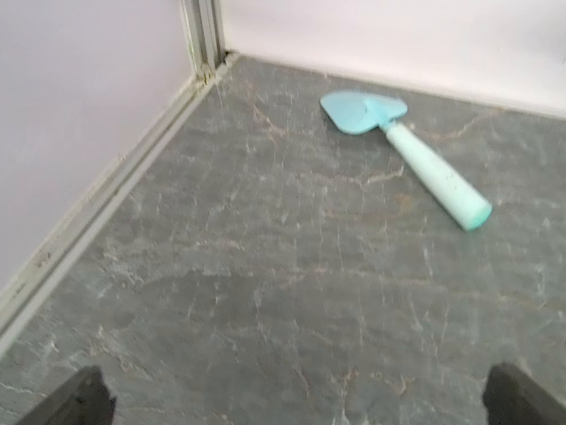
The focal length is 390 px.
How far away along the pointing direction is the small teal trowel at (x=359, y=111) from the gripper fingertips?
Looks like 28.2 centimeters.
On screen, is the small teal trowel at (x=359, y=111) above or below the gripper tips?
In the image, the small teal trowel at (x=359, y=111) is above the gripper tips.
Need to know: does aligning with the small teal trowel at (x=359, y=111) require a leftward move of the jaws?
Nope
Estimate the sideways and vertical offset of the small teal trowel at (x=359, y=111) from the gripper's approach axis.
It's 6.5 centimeters to the right and 2.9 centimeters down.
